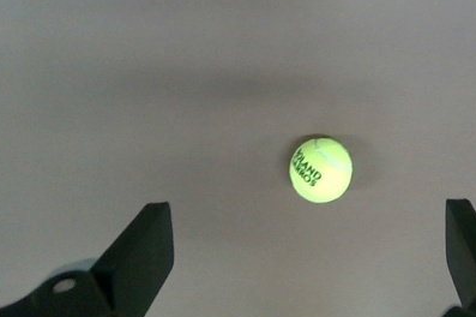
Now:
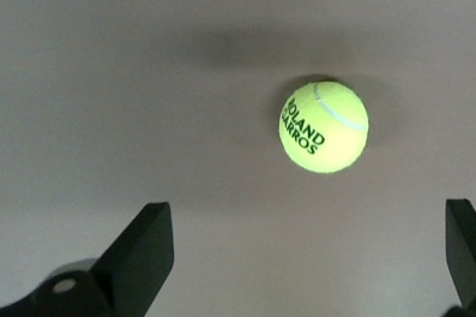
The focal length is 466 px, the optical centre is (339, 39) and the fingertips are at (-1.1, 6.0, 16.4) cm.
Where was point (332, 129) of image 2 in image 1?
[327, 169]
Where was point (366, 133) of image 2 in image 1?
[350, 174]
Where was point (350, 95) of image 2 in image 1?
[339, 146]
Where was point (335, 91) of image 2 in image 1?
[329, 143]
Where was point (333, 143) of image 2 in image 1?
[327, 179]
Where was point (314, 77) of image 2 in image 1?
[315, 135]
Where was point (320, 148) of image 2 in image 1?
[318, 182]
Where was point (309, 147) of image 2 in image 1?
[311, 181]
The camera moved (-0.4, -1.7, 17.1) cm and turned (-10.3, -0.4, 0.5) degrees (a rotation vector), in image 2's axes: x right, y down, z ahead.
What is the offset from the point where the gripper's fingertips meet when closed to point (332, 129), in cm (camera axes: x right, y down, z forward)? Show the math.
Same point in image 1: (327, 169)
Lens distortion: small
Without the rotation = (327, 169) rotated by (10.3, 0.4, -0.5) degrees = (331, 82)
Shift in y = 82 - 129 = -47 px
Pixels from centre = 82 - 39 = 43 px
Depth = (focal length · move down - pixels from centre · move ahead) / shift = (466 · (-1.7) - 43 · 17.1) / (-47) = (-792.2 - 735.3) / (-47) = -1527.5 / (-47) = 32.5 cm
Right of the camera = (x - centre x) · depth / focal length = (332 - 339) · 32.5 / 466 = -0.5 cm
Down from the camera = (y - centre y) · depth / focal length = (129 - 39) · 32.5 / 466 = 6.3 cm
Offset = (right, down, depth) - fingertips = (-0.5, 6.3, 32.5) - (-1.1, 6.0, 16.4) = (0.6, 0.3, 16.1) cm
If I closed now, would that point be between the fingertips? no
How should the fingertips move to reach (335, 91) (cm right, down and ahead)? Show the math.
Same point in image 1: (329, 143)
Lens distortion: small
Without the rotation = (329, 143) rotated by (10.3, 0.4, -0.5) degrees = (333, 58)
Shift in y = 58 - 91 = -33 px
Pixels from centre = 58 - 39 = 19 px
Depth = (focal length · move down - pixels from centre · move ahead) / shift = (466 · (-1.7) - 19 · 17.1) / (-33) = (-792.2 - 324.9) / (-33) = -1117.1 / (-33) = 33.9 cm
Right of the camera = (x - centre x) · depth / focal length = (335 - 339) · 33.9 / 466 = -0.3 cm
Down from the camera = (y - centre y) · depth / focal length = (91 - 39) · 33.9 / 466 = 3.8 cm
Offset = (right, down, depth) - fingertips = (-0.3, 3.8, 33.9) - (-1.1, 6.0, 16.4) = (0.8, -2.2, 17.5) cm
If I closed now, would that point be between the fingertips? no
